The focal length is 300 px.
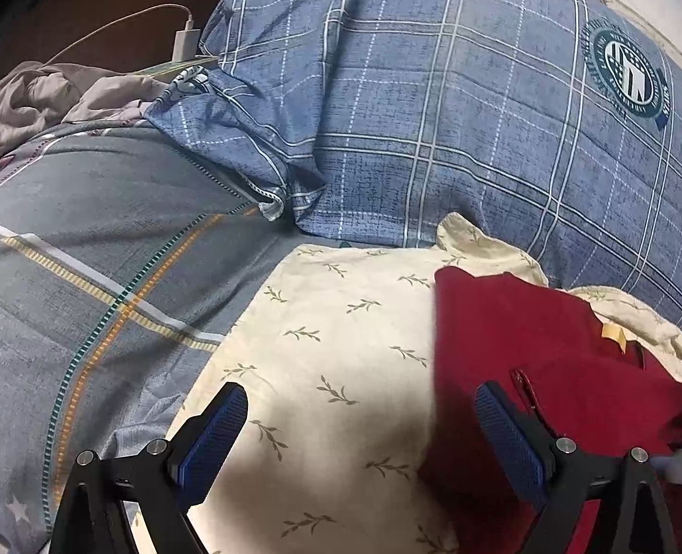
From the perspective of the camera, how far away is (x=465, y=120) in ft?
0.821

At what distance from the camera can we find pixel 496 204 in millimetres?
266

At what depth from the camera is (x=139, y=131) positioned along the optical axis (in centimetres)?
20.1

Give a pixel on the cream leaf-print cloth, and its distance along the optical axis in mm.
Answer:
[328,357], 183 mm

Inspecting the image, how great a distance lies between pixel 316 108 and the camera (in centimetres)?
26.2

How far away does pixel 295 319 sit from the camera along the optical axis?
21.3 centimetres

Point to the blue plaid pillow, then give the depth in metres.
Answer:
[454, 117], 0.252 metres

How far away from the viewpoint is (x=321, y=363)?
179 millimetres

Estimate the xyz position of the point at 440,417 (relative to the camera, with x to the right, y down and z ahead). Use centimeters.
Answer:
(5.5, 7.7, 14.6)

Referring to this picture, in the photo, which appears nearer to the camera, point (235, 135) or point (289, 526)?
point (289, 526)

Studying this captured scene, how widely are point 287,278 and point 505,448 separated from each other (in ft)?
0.702

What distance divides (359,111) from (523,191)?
187 mm

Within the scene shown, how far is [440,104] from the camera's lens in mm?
251

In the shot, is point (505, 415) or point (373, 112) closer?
point (505, 415)

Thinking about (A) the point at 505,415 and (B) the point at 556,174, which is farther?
(B) the point at 556,174

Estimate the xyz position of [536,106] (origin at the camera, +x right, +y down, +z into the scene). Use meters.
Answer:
(0.197, -0.184, 0.225)

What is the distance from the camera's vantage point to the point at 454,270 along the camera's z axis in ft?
0.772

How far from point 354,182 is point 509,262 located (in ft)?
0.597

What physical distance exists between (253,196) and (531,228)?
28.3cm
